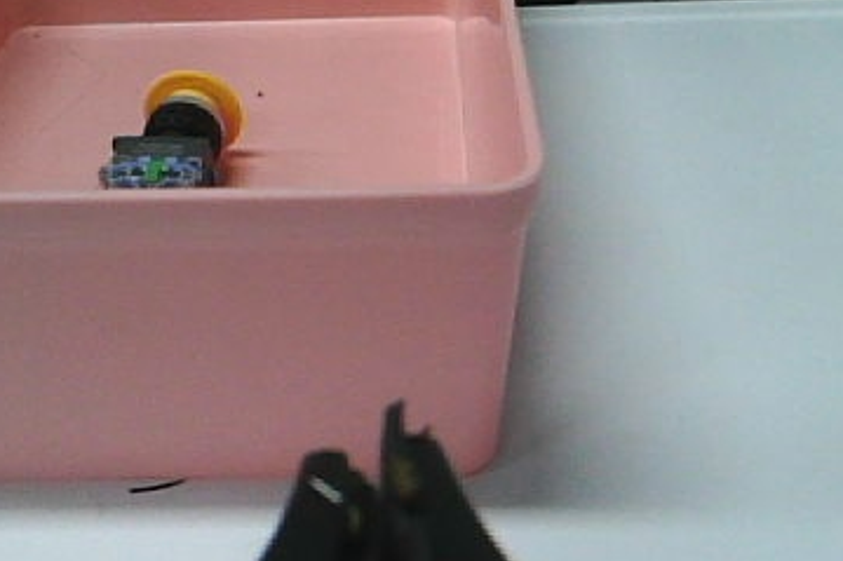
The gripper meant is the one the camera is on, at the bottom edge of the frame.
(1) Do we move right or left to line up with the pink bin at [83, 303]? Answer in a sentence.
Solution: In this image, the pink bin at [83, 303] sits on the gripper's left.
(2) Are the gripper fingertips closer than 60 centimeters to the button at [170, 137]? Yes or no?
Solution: Yes.
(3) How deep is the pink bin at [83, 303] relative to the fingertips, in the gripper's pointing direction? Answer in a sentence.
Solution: Along the tool axis, the pink bin at [83, 303] sits beyond the tool tip by 6.2 inches.
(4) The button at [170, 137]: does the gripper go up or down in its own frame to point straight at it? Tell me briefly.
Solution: You'd move down.
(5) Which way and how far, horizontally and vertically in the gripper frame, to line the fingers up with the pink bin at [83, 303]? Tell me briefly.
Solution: It's 2.7 inches to the left and 1.8 inches down.
